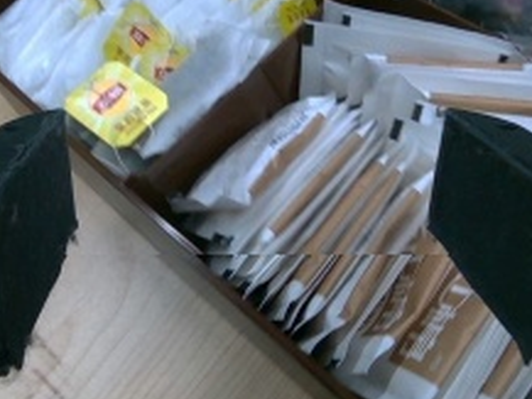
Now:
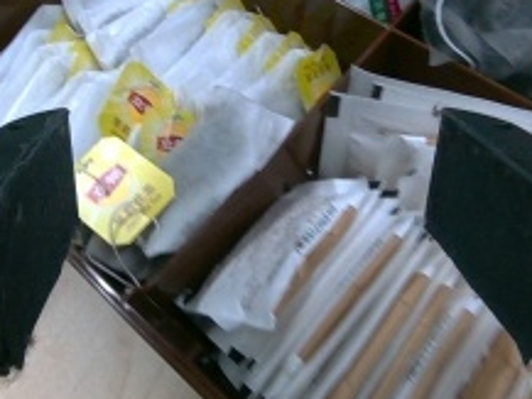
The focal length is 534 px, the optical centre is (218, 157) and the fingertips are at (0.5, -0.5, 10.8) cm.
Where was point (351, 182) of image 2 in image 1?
[322, 98]
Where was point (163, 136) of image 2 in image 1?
[160, 68]
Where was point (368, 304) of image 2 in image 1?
[332, 189]
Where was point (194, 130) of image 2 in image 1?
[187, 57]
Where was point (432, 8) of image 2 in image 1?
out of view
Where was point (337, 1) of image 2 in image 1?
out of view
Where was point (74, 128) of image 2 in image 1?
[82, 57]
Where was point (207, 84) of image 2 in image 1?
[199, 23]
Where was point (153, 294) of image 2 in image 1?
[148, 186]
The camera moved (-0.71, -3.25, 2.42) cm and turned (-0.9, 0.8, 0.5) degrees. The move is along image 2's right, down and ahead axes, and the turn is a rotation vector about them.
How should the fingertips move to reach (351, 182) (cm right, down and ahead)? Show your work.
Same point in image 1: (322, 98)
Lens distortion: small
Without the rotation = (322, 98) rotated by (0.9, -0.8, -0.5) degrees = (314, 89)
Disparity in y = 89 - 182 = -93 px
Pixels from centre = 89 - 157 = -68 px
Depth = (focal length * move down - pixels from centre * move ahead) / disparity = (534 * (-3.25) - (-68) * 2.42) / (-93) = (-1735.5 - (-164.56)) / (-93) = -1570.94 / (-93) = 16.9 cm
Right of the camera = (x - centre x) * depth / focal length = (351 - 218) * 16.9 / 534 = 4.2 cm
Down from the camera = (y - centre y) * depth / focal length = (182 - 157) * 16.9 / 534 = 0.8 cm
Offset = (right, down, depth) - fingertips = (4.2, 0.8, 16.9) - (0.5, -0.5, 10.8) = (3.7, 1.3, 6.1) cm
Between the fingers? no
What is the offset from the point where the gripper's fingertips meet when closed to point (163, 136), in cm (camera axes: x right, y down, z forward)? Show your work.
Same point in image 1: (160, 68)
Lens distortion: small
Without the rotation = (160, 68) rotated by (0.9, -0.8, -0.5) degrees = (151, 60)
Disparity in y = 60 - 136 = -76 px
Pixels from centre = 60 - 157 = -97 px
Depth = (focal length * move down - pixels from centre * move ahead) / disparity = (534 * (-3.25) - (-97) * 2.42) / (-76) = (-1735.5 - (-234.74)) / (-76) = -1500.76 / (-76) = 19.7 cm
Right of the camera = (x - centre x) * depth / focal length = (163 - 218) * 19.7 / 534 = -2.0 cm
Down from the camera = (y - centre y) * depth / focal length = (136 - 157) * 19.7 / 534 = -0.8 cm
Offset = (right, down, depth) - fingertips = (-2.0, -0.8, 19.7) - (0.5, -0.5, 10.8) = (-2.5, -0.3, 8.9) cm
Between the fingers? no
